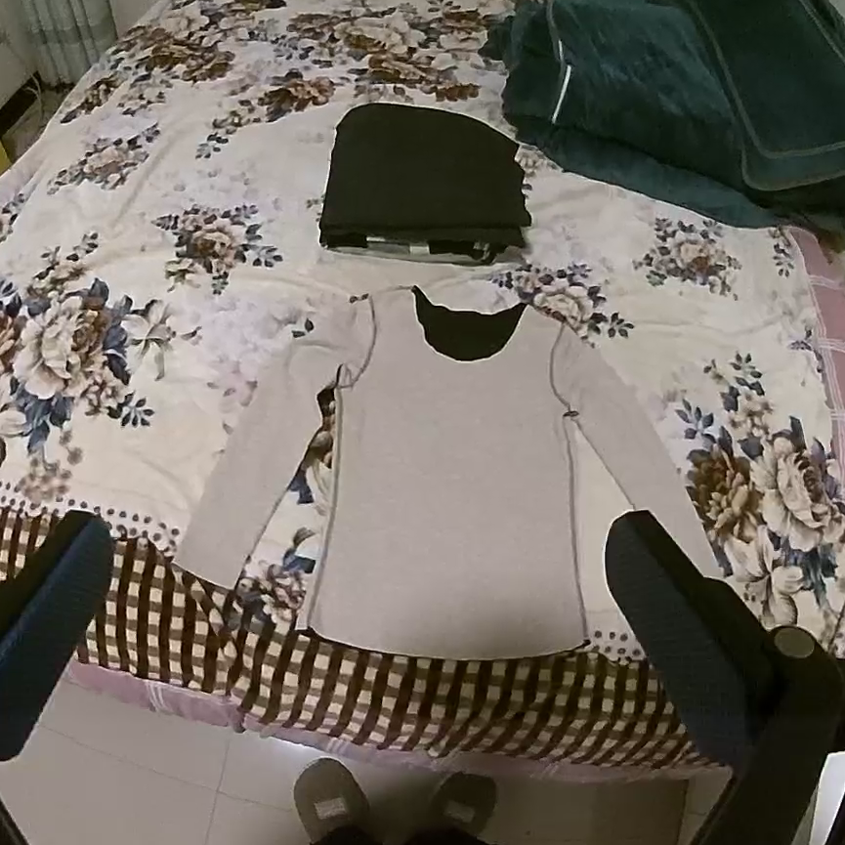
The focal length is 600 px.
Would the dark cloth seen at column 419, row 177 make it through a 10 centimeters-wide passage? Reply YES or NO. NO.
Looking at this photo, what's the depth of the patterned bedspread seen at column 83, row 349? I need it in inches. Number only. 32.0
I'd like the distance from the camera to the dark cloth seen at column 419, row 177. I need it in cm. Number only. 83.1
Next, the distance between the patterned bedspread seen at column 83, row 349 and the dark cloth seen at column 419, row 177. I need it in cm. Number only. 54.4
